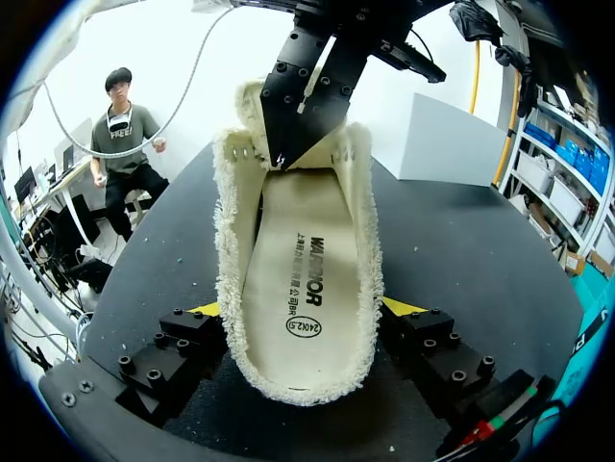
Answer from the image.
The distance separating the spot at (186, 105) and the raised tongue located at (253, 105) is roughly 151.3 cm.
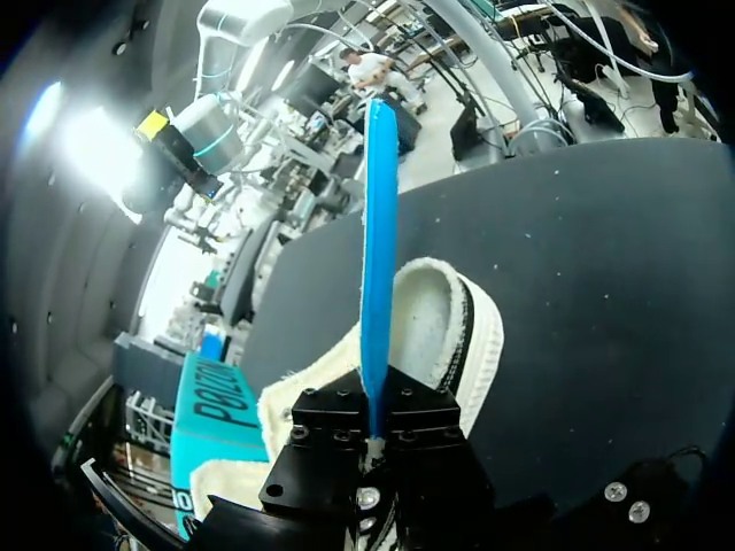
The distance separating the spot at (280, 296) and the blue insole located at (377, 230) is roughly 47.6 cm.
